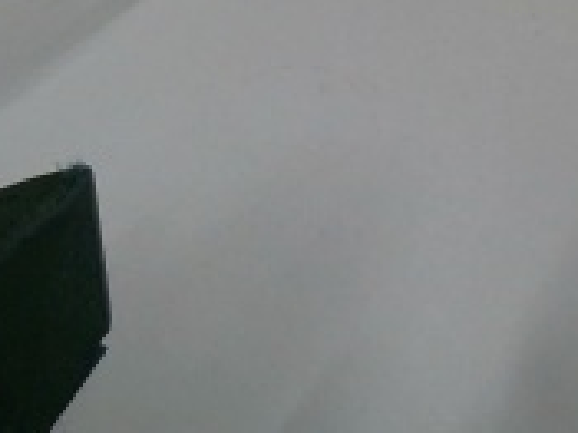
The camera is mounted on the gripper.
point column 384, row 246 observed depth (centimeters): 16.6
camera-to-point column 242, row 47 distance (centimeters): 20.6
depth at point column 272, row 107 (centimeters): 19.2
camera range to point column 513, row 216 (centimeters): 17.2
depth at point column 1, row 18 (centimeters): 21.1
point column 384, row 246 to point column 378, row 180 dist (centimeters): 2.0
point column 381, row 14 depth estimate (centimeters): 21.7
